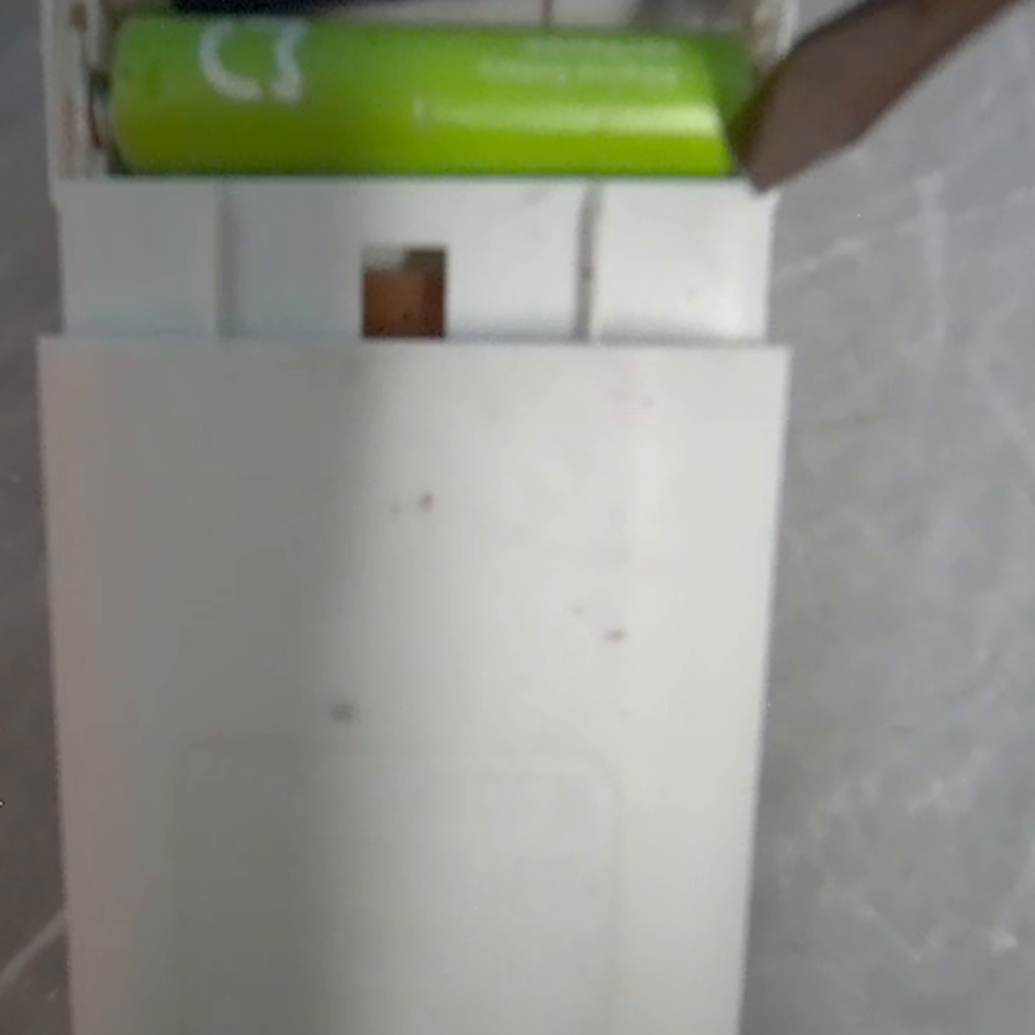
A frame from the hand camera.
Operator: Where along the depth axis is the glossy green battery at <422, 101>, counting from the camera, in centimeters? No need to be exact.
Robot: 7 centimeters
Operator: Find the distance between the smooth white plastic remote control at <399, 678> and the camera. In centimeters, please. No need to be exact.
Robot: 7 centimeters
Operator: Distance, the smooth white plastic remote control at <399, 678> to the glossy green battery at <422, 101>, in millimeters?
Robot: 36 millimeters
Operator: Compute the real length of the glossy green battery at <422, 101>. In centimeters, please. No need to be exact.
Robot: 4 centimeters
